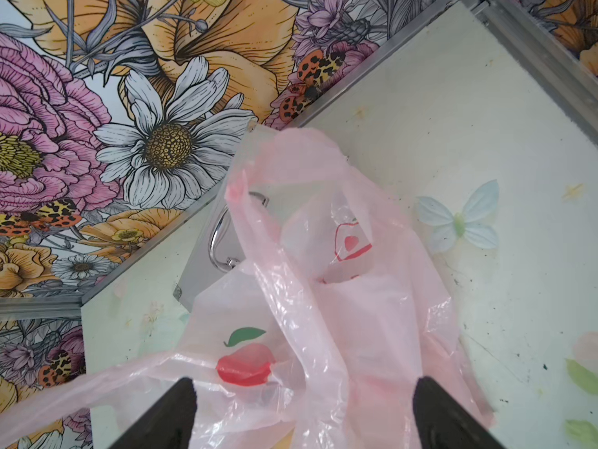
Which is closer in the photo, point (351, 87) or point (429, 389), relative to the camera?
point (429, 389)

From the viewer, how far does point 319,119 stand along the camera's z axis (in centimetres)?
51.1

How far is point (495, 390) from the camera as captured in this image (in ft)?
1.030

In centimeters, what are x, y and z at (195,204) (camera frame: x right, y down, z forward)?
(-24.2, -4.2, 63.4)

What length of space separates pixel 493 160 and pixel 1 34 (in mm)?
603

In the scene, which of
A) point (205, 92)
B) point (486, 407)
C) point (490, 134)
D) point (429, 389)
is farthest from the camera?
point (205, 92)

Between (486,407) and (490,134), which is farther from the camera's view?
(490,134)

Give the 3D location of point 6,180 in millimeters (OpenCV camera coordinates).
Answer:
(-455, -64, 427)

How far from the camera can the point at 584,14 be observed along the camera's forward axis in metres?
0.335

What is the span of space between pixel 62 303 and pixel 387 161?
36.06 inches

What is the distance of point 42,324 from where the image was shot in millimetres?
704

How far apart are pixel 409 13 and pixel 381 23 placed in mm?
56

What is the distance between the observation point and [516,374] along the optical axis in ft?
1.010

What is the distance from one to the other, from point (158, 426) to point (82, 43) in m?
0.427

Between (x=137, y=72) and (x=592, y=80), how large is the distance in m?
0.606

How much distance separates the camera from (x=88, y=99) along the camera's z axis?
382 mm

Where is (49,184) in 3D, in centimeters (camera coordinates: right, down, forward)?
(-42.1, -6.2, 46.1)

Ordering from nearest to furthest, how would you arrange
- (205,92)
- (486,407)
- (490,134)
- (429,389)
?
(429,389) < (486,407) < (490,134) < (205,92)

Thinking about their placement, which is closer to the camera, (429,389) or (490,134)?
(429,389)

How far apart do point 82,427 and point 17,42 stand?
2.622ft

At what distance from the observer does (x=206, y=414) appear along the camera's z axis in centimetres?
20.1

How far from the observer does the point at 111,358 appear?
0.652m

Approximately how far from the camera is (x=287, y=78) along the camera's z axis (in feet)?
1.565
